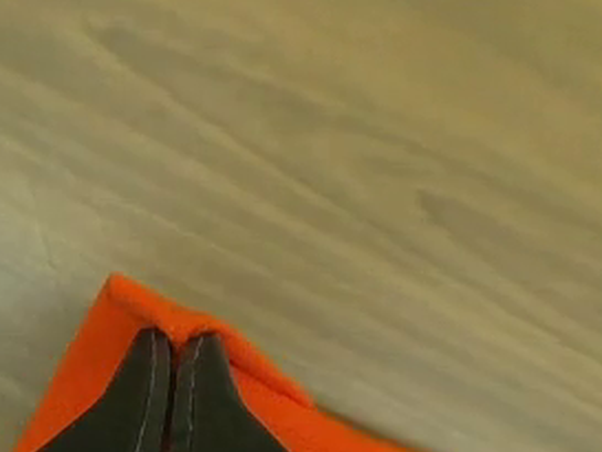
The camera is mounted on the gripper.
| the spot at (38, 237) z-depth (centimeters) | 26.5 |
| less depth (the spot at (446, 422) vs the spot at (226, 437)) | spot at (226, 437) |
| the spot at (166, 159) depth from viewpoint (centimeters) | 27.7 |
| sensor-to-spot at (327, 331) distance (centimeters) | 28.4 |
